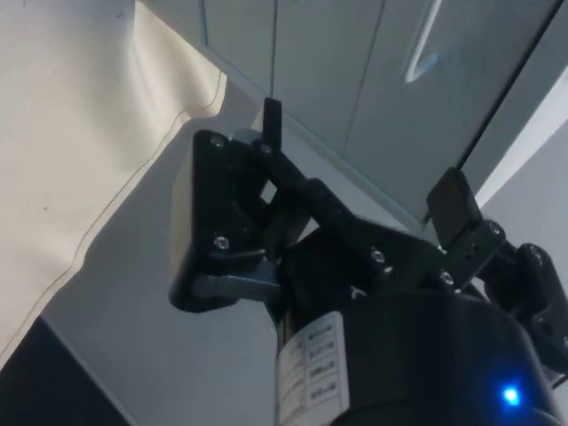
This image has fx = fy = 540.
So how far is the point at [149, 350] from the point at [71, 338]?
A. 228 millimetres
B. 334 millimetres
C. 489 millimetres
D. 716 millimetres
A
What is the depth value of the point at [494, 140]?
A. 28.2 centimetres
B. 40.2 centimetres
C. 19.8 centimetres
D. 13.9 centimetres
A
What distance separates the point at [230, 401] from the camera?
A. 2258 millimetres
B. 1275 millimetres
B
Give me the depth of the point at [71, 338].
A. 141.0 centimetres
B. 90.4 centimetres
A
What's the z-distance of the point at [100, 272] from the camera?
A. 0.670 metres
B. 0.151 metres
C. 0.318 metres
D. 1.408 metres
D
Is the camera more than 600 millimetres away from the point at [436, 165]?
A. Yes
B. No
B
